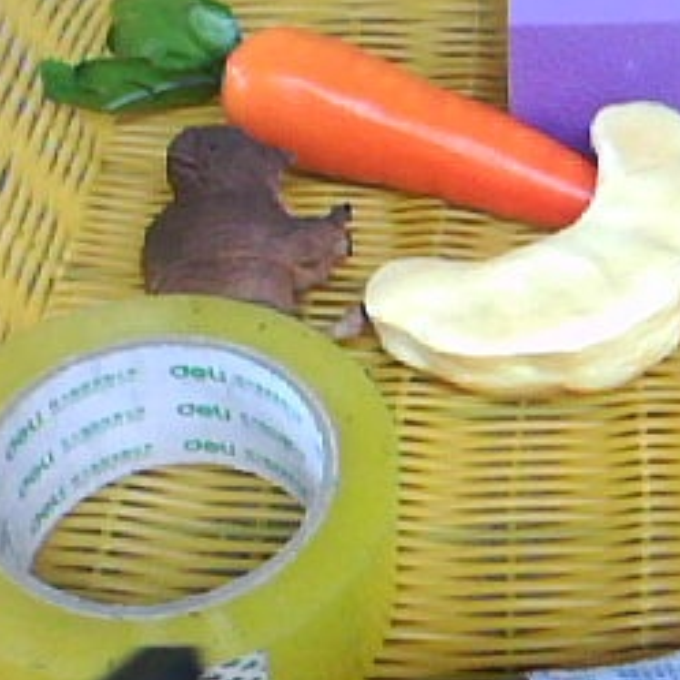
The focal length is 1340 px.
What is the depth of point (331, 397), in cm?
32.1
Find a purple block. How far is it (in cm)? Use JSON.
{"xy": [604, 4], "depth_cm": 39.6}
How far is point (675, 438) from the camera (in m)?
0.37
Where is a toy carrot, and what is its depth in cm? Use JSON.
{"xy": [394, 118], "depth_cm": 40.6}
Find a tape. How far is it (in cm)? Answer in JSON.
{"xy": [154, 525], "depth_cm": 35.2}
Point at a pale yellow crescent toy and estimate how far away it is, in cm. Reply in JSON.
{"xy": [572, 271], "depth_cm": 36.5}
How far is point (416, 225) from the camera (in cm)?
41.8
